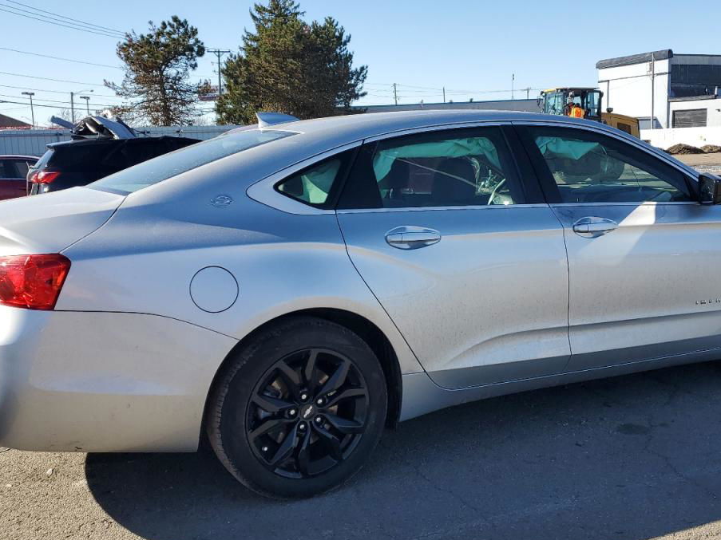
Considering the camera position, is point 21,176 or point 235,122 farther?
point 235,122

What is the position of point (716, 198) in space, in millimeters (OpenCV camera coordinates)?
(1949, -394, 4427)

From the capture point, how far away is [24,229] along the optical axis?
3.17 m

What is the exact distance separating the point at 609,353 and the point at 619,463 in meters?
0.62

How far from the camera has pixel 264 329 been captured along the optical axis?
3301mm

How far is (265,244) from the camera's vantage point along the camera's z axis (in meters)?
3.32

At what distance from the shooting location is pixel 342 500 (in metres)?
3.46

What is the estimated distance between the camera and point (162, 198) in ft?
11.1

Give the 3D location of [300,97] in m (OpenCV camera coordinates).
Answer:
(-3.82, -11.06, 53.07)

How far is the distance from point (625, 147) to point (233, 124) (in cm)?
5016

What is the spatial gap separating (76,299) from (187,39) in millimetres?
52240

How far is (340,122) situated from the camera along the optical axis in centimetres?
400

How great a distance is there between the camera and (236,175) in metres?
3.50

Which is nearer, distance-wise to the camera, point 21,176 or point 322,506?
point 322,506

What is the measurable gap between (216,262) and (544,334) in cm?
167

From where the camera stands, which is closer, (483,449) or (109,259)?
(109,259)

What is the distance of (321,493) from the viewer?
11.4 feet

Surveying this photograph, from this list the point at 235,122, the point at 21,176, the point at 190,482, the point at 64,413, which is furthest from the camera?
the point at 235,122

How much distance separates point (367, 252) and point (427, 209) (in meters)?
0.42

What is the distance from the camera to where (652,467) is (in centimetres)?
369

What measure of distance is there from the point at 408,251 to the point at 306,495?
3.72 feet

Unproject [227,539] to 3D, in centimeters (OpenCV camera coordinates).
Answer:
(-51, 104, 316)

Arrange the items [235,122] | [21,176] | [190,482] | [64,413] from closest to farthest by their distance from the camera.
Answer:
[64,413], [190,482], [21,176], [235,122]
